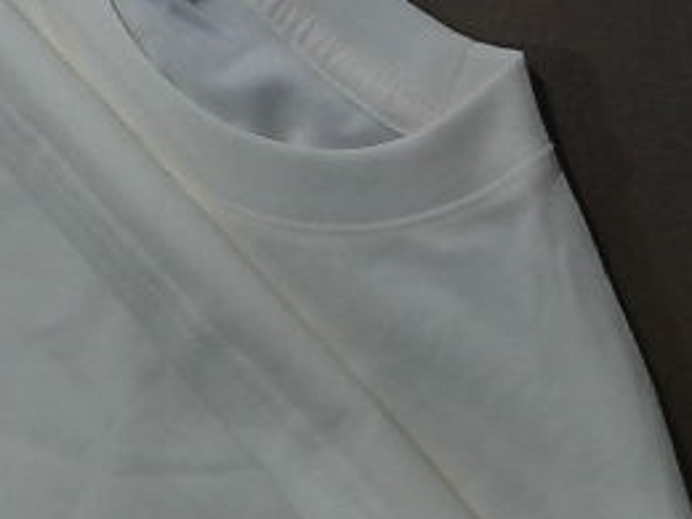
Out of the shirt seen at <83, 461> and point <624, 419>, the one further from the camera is the shirt seen at <83, 461>.
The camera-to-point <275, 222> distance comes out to 12.6 inches.
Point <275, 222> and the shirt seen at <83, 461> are 3.8 inches apart.
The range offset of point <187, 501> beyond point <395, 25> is 1.8 inches.
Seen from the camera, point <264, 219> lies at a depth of 12.6 inches.
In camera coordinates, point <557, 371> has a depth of 11.5 inches.
